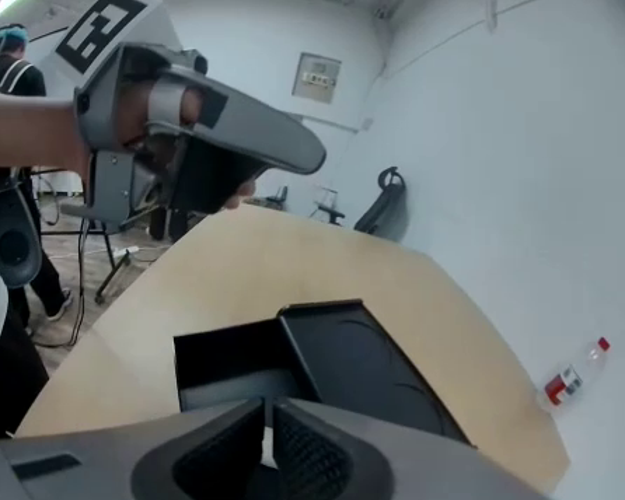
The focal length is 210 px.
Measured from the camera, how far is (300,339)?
0.732 feet

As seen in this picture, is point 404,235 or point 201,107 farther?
point 404,235

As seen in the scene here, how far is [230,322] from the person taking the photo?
0.966ft

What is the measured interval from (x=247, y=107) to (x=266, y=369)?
27.1 centimetres

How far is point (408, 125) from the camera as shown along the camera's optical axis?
1492mm

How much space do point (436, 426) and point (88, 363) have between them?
0.41 metres

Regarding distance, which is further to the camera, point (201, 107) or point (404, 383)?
point (404, 383)

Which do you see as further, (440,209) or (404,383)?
(440,209)

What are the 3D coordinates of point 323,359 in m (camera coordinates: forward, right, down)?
(0.208, 0.014, 0.116)

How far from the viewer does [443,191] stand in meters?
1.05

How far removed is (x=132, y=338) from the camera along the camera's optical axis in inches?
7.96

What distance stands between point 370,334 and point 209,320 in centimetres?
23.7

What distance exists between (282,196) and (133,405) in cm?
262.4

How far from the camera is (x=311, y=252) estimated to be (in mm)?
627

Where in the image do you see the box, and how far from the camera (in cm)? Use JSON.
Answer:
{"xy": [219, 362], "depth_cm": 21.4}

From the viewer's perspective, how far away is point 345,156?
257.1cm

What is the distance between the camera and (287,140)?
131 millimetres

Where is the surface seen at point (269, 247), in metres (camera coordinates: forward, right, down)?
(0.577, -0.116, -0.010)
